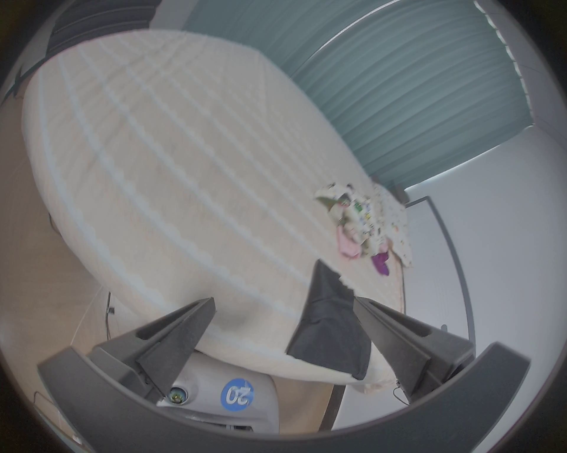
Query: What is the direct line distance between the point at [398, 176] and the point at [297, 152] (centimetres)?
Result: Approx. 165.5 cm.
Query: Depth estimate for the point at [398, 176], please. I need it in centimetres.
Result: Approx. 145.6 cm.
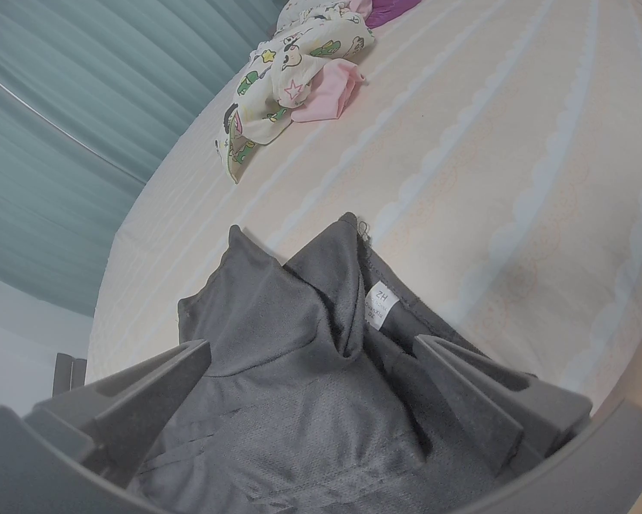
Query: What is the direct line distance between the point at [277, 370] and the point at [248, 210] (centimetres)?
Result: Approx. 18.9 cm.
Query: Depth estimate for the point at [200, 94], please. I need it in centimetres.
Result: Approx. 108.3 cm.
